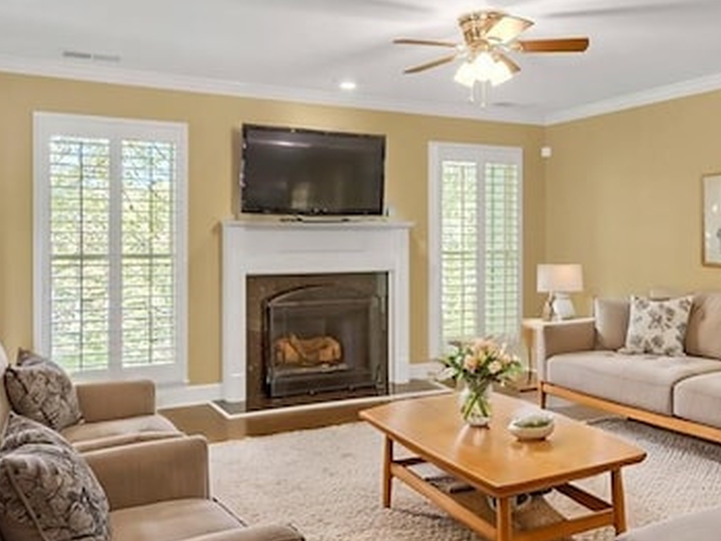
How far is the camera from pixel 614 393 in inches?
186

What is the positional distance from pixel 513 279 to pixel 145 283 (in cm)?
369

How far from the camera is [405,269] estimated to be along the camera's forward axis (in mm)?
6202

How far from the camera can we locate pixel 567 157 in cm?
680

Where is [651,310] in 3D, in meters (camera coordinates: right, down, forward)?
(2.20, 0.30, 5.12)

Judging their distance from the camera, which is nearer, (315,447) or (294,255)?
(315,447)

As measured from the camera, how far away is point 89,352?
510cm

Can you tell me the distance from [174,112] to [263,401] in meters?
2.51

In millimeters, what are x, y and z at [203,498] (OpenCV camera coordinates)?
(-600, 865, 2520)

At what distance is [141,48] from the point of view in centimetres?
452

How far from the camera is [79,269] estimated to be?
5.05m

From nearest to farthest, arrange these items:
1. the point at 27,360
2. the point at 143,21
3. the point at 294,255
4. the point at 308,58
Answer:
the point at 27,360
the point at 143,21
the point at 308,58
the point at 294,255

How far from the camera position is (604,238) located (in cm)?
640

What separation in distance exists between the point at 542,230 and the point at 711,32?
10.3 feet

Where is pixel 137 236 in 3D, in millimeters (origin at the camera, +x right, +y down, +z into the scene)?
(-1786, -275, 5235)

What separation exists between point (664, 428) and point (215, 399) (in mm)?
3415

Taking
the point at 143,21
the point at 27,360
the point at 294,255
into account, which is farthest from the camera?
the point at 294,255

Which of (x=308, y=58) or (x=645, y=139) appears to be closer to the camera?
(x=308, y=58)

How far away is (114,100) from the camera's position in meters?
5.12

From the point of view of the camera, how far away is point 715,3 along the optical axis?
363 centimetres

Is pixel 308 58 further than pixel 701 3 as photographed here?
Yes

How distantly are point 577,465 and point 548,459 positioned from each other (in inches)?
5.0

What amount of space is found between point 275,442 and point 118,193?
2314 millimetres
